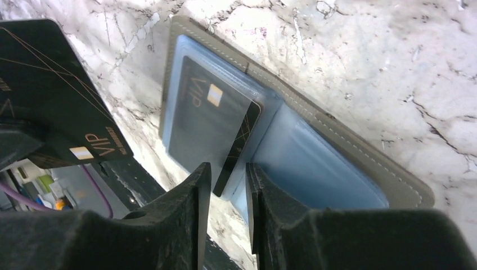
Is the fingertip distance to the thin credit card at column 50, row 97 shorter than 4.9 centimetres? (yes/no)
No.
